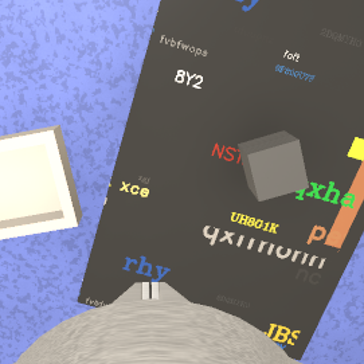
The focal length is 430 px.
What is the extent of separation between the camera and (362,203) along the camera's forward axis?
0.953 ft

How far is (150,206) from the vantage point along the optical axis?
0.282 m

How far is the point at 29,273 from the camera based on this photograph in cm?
32.6

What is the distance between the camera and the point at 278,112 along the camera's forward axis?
0.884 ft

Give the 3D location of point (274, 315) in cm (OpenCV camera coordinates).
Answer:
(6.5, 9.5, 31.1)

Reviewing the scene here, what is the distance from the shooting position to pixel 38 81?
285 millimetres

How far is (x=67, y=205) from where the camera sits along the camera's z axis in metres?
0.289

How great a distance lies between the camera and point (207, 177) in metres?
0.279

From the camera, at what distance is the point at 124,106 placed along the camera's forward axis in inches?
11.58

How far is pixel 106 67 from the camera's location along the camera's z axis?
0.286 metres
